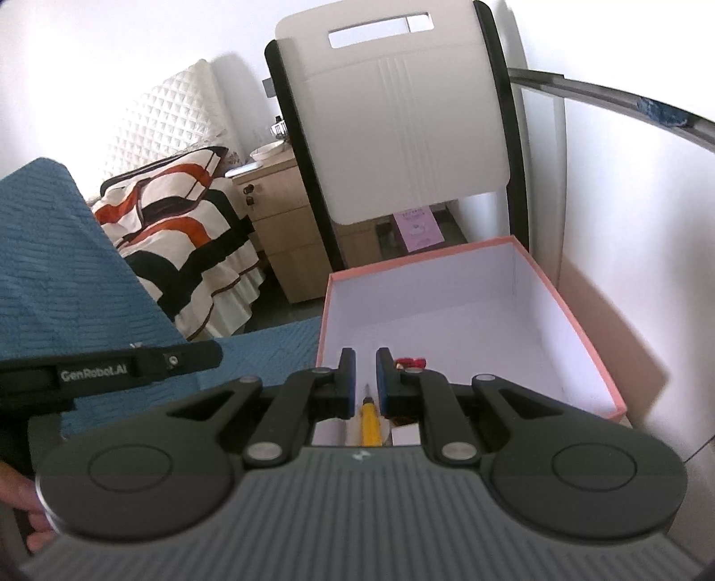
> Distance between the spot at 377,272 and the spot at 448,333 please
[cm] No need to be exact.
roughly 15 centimetres
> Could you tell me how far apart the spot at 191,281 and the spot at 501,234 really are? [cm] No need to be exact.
roughly 83 centimetres
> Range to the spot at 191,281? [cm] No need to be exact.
roughly 80 centimetres
